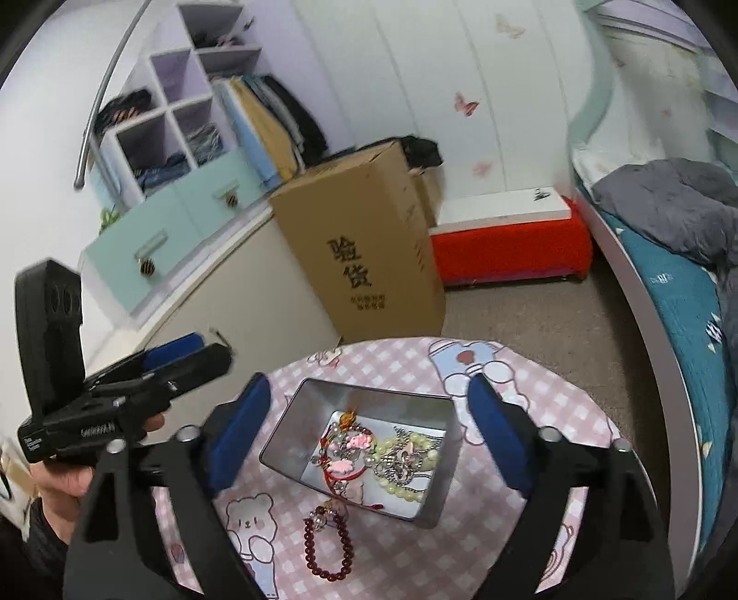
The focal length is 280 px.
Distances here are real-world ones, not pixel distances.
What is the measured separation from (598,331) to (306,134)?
158.3cm

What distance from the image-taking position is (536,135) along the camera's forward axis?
103.5 centimetres

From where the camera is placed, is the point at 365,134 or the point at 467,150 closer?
the point at 467,150

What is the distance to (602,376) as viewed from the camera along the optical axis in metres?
0.760

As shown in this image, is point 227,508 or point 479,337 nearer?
point 227,508

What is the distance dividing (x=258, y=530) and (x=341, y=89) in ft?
5.347

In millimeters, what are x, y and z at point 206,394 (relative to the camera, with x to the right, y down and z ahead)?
(-468, 273, 705)

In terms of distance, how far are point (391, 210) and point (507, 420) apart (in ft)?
2.712

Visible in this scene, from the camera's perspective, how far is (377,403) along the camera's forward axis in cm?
23.7

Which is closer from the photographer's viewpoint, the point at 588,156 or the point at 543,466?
the point at 543,466

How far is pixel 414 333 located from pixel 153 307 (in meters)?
0.976

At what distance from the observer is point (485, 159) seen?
121.9 cm

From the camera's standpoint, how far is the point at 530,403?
0.699ft

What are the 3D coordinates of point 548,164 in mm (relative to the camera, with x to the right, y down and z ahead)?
(907, -685, 1101)

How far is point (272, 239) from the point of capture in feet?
3.260

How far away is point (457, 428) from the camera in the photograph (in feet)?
0.647

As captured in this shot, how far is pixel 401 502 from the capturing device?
0.632 ft

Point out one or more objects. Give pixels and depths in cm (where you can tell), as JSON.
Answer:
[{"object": "pink checked table", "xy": [544, 406], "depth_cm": 20.5}, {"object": "pale bead bracelet", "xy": [406, 466]}, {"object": "dark red bead bracelet", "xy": [326, 543]}, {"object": "metal tin", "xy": [438, 485], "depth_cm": 16.0}]
